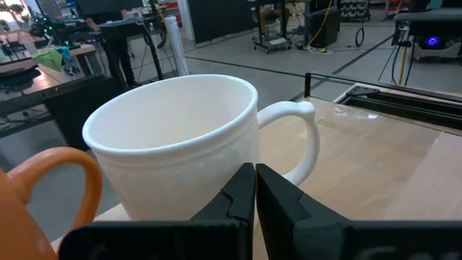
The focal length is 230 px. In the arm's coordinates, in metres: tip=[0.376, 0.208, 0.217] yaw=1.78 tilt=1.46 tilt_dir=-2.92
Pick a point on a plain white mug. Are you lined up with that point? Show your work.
Plain white mug: at (170, 136)
Spot straight below the gripper: (254, 173)
Gap right in the image ≈ -0.051 m
Gap up in the image ≈ 0.048 m
Image right, in the arm's axes = (cos(yaw), sin(yaw)) = (cos(1.78), sin(1.78)) = (-0.208, 0.978)
Image up, in the arm's axes = (-sin(yaw), cos(yaw)) = (-0.978, -0.208)
Move = gap right · image right + gap up · image up = -0.051 · (-0.208, 0.978) + 0.048 · (-0.978, -0.208) = (-0.036, -0.060) m
New position = tip + move = (0.376, 0.208) + (-0.036, -0.060) = (0.340, 0.148) m
Distance to move = √((-0.036)² + (-0.060)²) = 0.070 m
Lined up (within 0.02 m)? 0.070 ≥ 0.02, so no
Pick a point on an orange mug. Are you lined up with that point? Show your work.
Orange mug: at (24, 244)
Spot straight below the gripper: (254, 173)
Gap right in the image ≈ -0.080 m
Gap up in the image ≈ -0.036 m
Image right, in the arm's axes = (cos(yaw), sin(yaw)) = (cos(1.78), sin(1.78)) = (-0.208, 0.978)
Image up, in the arm's axes = (-sin(yaw), cos(yaw)) = (-0.978, -0.208)
Move = gap right · image right + gap up · image up = -0.080 · (-0.208, 0.978) + (-0.036) · (-0.978, -0.208) = (0.052, -0.071) m
New position = tip + move = (0.376, 0.208) + (0.052, -0.071) = (0.428, 0.137) m
Distance to move = √(0.052² + (-0.071)²) = 0.088 m
Lined up (within 0.02 m)? 0.088 ≥ 0.02, so no
